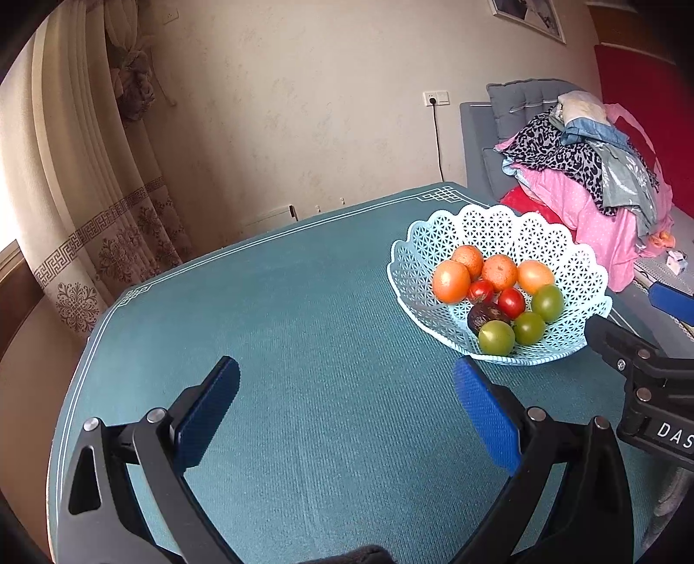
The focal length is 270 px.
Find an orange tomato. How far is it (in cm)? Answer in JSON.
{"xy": [451, 277], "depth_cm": 23.1}
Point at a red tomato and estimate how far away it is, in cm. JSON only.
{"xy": [512, 302], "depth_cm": 20.1}
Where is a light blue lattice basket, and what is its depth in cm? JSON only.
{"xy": [495, 230], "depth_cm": 27.8}
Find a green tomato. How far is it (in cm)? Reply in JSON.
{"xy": [495, 337], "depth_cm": 16.4}
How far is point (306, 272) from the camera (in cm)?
35.5
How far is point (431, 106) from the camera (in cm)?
122.7
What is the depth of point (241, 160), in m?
1.16
